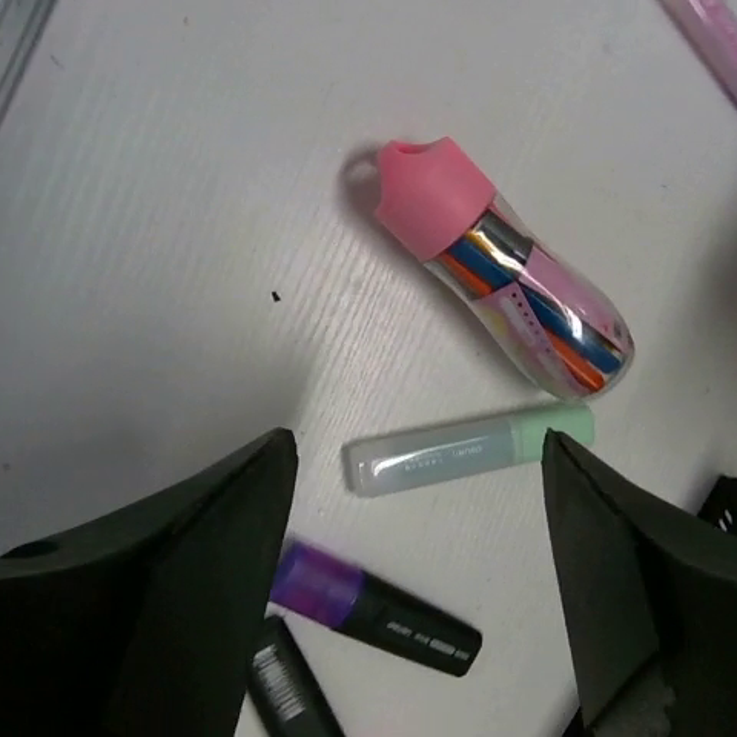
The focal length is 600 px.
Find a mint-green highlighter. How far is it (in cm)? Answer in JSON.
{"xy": [465, 449], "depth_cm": 26.5}
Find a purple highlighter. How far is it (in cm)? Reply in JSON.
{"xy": [373, 607], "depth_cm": 25.3}
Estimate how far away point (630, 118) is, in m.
0.301
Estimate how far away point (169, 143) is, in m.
0.218
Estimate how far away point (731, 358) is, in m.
0.345
